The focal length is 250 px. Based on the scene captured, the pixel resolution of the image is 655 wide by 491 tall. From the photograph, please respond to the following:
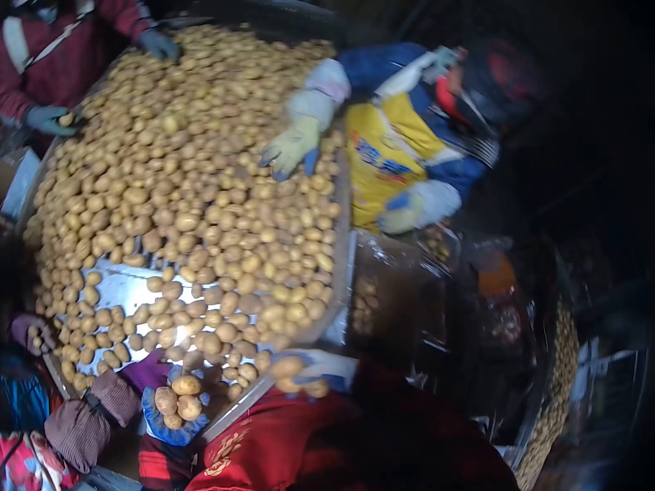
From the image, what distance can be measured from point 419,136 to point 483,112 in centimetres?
24.6

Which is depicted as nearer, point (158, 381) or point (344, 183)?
point (158, 381)

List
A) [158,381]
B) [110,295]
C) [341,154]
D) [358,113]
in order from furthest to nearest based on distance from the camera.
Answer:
1. [341,154]
2. [358,113]
3. [110,295]
4. [158,381]

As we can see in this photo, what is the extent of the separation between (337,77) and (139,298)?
76.0cm

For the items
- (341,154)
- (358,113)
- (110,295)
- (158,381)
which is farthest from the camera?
(341,154)

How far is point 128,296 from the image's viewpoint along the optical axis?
17.74 inches

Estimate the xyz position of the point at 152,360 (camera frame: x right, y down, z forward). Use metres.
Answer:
(-0.350, 0.237, 0.383)

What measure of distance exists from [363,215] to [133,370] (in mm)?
894

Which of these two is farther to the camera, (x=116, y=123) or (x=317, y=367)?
(x=116, y=123)

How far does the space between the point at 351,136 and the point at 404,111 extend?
0.227 metres

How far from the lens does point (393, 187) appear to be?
76.7cm

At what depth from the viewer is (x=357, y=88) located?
61.3 cm

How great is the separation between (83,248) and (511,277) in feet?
8.567

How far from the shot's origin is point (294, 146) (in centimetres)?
58.9

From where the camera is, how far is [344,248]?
66.7 centimetres

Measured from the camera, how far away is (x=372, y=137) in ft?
2.179

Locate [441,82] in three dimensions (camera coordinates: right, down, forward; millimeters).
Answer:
(271, -370, 445)

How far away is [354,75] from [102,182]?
707 millimetres

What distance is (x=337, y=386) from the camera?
0.401 m

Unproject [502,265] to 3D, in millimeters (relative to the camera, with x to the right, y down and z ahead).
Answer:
(1541, 162, 1814)

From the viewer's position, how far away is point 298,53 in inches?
32.71

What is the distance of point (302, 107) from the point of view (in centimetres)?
57.6

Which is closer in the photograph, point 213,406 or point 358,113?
point 213,406
